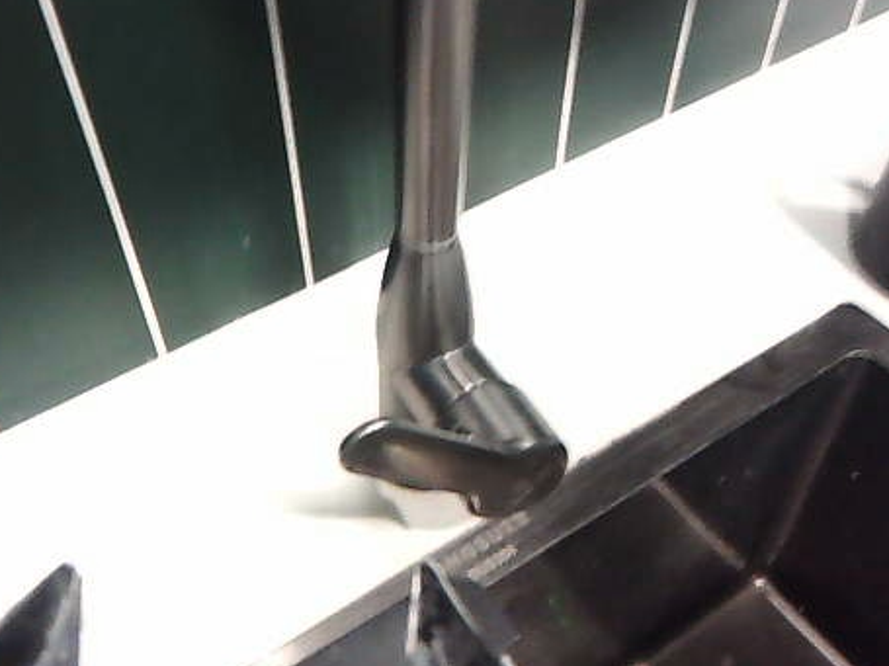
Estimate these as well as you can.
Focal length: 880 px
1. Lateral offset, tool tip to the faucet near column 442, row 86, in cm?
In the left-right direction, the faucet near column 442, row 86 is displaced from the claw by 4.2 centimeters to the right.
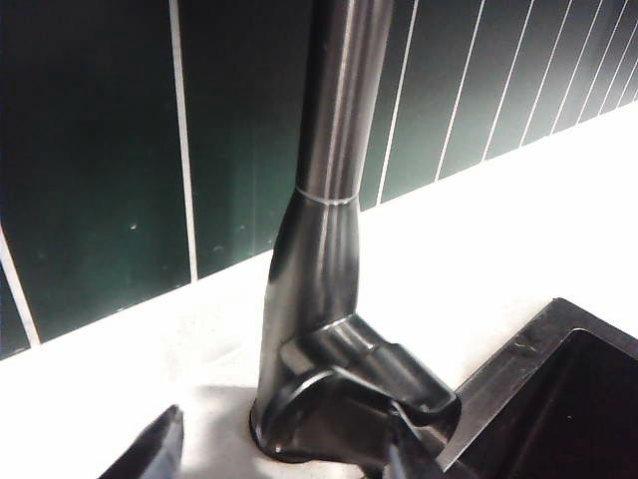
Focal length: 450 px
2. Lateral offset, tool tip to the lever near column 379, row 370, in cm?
In the left-right direction, the lever near column 379, row 370 is displaced from the claw by 2.8 centimeters to the right.
